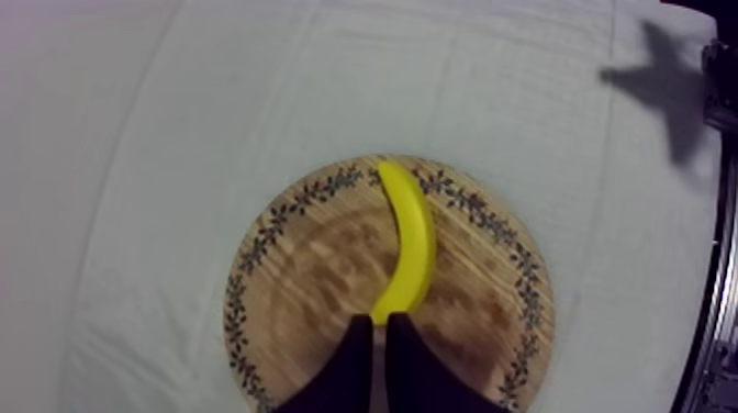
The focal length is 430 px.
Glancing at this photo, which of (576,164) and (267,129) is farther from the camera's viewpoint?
(267,129)

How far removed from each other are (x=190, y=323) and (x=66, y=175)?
283mm

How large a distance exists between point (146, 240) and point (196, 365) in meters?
0.156

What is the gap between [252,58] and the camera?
45.1cm

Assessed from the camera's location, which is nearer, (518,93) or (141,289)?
(518,93)

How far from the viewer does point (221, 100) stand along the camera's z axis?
0.451m

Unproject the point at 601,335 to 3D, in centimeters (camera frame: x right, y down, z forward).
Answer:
(20.7, 11.1, 32.5)

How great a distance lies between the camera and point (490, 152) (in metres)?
0.375

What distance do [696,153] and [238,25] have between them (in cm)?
52.8

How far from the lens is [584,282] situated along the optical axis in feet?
1.104

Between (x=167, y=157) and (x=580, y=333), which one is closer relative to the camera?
(x=580, y=333)

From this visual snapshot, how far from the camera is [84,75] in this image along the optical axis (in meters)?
0.485

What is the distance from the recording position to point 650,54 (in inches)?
13.69

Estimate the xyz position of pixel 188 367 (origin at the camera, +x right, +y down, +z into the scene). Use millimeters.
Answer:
(-196, 171, 410)

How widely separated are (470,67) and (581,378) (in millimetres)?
311

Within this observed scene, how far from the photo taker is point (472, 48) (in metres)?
0.394

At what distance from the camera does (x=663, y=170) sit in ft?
1.089
